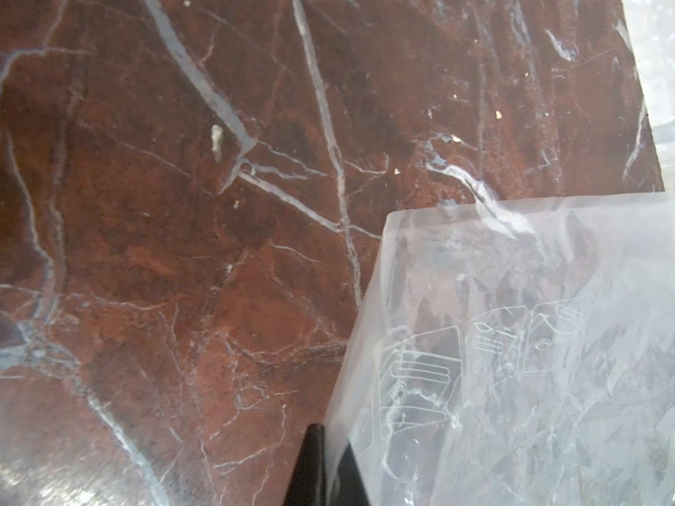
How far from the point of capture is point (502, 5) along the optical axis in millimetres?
184

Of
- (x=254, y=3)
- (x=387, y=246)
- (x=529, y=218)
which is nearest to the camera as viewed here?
(x=254, y=3)

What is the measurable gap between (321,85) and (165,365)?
119 mm

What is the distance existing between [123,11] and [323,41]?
0.071 meters

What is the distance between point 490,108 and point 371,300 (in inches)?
4.84

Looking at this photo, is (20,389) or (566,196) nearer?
(20,389)

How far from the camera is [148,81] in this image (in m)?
0.108

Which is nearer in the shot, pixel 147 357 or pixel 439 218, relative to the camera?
pixel 147 357

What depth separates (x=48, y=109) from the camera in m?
0.096

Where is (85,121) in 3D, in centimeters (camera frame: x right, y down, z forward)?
(-7.9, -3.8, 10.1)

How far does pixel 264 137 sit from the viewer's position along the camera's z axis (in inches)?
5.03

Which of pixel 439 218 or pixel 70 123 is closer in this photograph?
pixel 70 123

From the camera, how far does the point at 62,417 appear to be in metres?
0.105

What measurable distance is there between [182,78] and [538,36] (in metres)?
0.207

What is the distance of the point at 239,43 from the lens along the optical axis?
0.394ft

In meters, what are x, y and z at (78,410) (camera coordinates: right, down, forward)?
(-0.086, 0.049, 0.107)

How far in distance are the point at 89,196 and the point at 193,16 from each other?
0.220 feet

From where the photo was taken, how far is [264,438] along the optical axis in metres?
0.140

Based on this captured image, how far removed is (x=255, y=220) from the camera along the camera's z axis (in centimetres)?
12.9

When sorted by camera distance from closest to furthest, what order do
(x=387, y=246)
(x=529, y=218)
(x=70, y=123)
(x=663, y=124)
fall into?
(x=70, y=123), (x=387, y=246), (x=529, y=218), (x=663, y=124)

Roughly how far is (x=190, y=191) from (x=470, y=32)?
161 millimetres

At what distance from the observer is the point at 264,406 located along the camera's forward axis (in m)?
0.138

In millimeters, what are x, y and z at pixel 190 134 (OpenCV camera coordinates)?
(-52, -39, 115)
